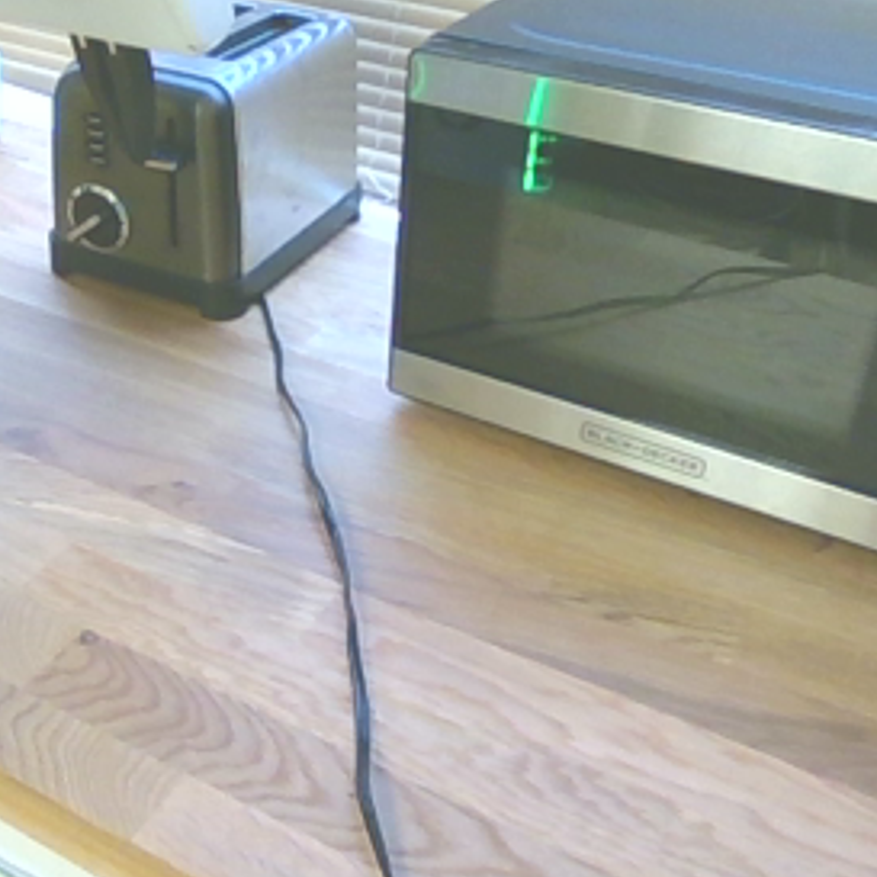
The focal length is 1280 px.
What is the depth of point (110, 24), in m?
0.775
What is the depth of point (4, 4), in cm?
83.7
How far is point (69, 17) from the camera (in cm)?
79.9
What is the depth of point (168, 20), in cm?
73.8
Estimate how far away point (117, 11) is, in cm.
76.4
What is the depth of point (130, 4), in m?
0.753
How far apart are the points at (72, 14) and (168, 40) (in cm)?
8.3
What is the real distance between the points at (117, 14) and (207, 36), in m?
0.070
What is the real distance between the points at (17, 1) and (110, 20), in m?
0.088
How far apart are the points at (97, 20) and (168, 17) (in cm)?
6.6
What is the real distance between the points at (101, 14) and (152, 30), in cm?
4.3
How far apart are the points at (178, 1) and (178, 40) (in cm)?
3.1
